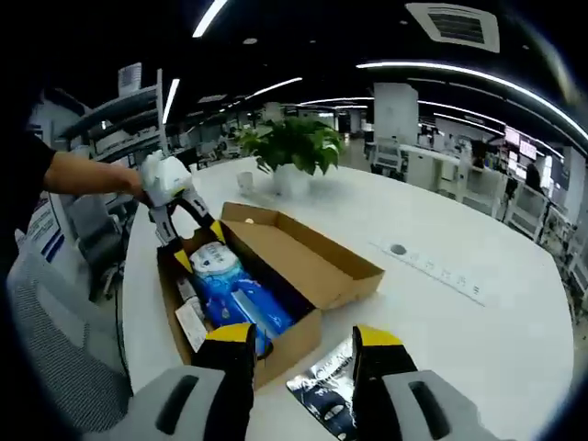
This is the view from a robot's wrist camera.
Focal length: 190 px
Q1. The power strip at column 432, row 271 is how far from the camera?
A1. The depth is 0.345 meters.

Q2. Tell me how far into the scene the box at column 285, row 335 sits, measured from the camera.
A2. It's about 0.170 meters away.

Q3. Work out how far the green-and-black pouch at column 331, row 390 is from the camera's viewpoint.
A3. Looks like 0.180 meters.

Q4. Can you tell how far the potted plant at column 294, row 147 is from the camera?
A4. The camera is 0.585 meters from the potted plant at column 294, row 147.

